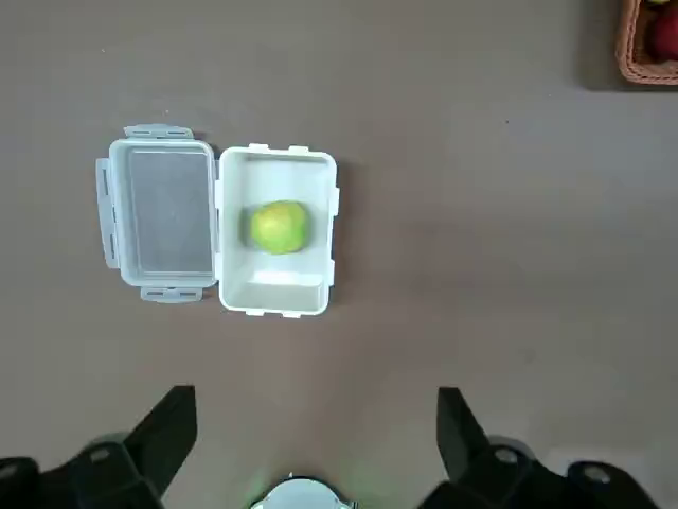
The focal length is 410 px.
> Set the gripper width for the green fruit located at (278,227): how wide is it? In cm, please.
about 7.7 centimeters
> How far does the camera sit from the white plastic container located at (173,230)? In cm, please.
about 64.2 centimeters
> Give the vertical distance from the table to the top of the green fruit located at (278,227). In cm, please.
about 10.2 centimeters
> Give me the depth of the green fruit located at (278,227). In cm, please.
about 54.1 centimeters
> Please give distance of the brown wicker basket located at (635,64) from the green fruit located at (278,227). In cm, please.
about 53.8 centimeters
